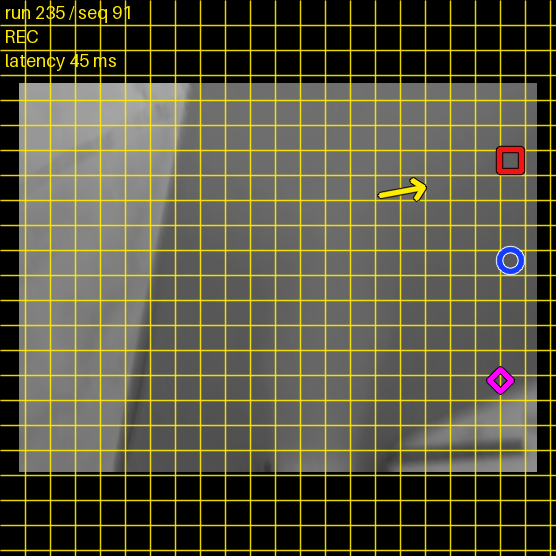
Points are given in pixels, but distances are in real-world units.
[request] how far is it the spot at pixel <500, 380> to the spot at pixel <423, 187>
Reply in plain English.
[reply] They're about 1.7 inches apart.
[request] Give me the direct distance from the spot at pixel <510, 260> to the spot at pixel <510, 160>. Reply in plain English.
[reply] 0.7 inches or so.
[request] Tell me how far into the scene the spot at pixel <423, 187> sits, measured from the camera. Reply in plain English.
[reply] I'd estimate 3.4 inches.
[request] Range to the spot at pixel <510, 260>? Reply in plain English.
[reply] I'd say 4.0 inches.
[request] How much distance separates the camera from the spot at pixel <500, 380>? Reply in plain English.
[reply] 4.3 inches from the camera.
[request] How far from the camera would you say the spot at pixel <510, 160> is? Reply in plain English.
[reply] Its depth is about 3.7 inches.
